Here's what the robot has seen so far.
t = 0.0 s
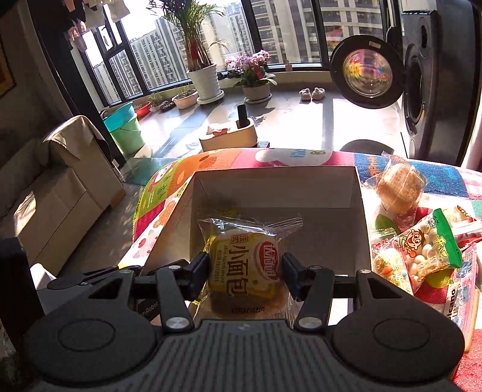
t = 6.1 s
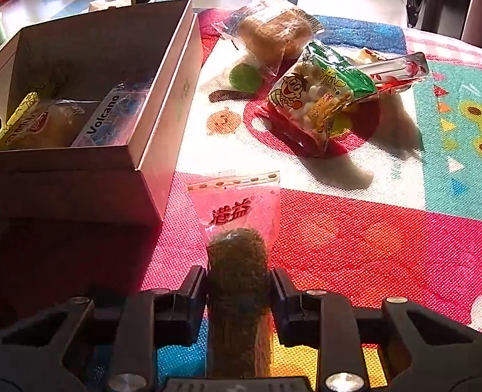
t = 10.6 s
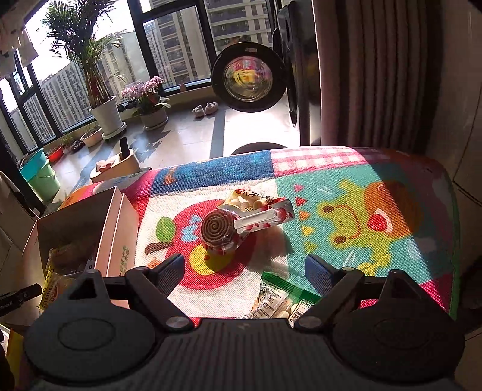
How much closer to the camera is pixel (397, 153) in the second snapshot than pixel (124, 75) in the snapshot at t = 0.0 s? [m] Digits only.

2.66

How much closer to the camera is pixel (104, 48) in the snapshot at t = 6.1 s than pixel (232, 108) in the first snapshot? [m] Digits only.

1.71

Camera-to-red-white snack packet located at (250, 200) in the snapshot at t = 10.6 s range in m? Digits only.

0.25

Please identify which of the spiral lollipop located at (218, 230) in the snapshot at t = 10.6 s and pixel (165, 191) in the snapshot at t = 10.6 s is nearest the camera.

spiral lollipop located at (218, 230) in the snapshot at t = 10.6 s

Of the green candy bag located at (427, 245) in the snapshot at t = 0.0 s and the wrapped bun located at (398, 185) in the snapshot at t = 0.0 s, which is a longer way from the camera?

wrapped bun

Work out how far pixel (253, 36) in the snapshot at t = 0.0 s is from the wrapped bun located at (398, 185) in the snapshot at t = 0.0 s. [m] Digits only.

2.39

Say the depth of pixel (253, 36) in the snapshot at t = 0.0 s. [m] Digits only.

1.88

